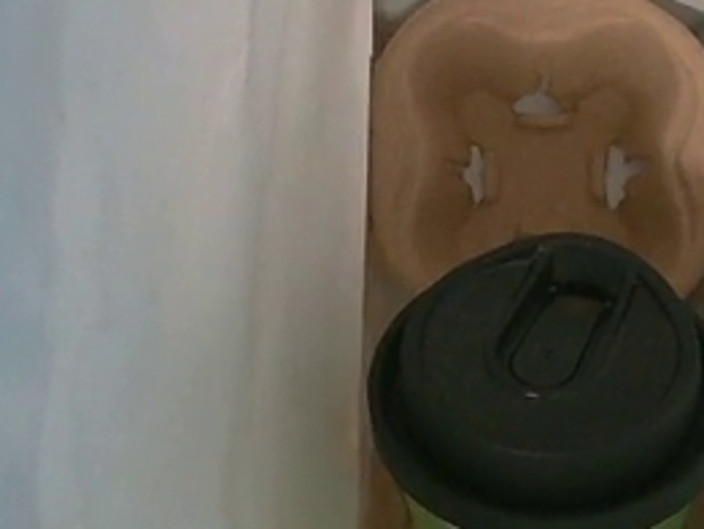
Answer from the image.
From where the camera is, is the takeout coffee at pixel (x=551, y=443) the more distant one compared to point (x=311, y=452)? No
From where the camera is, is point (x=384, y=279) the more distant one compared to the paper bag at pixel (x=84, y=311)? Yes
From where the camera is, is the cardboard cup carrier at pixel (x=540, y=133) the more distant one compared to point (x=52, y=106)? Yes
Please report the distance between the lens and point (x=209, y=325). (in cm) That's 22.8 cm.
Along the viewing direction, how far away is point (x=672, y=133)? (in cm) Approximately 30.8 cm.
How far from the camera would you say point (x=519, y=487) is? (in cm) I'd estimate 23.1 cm.
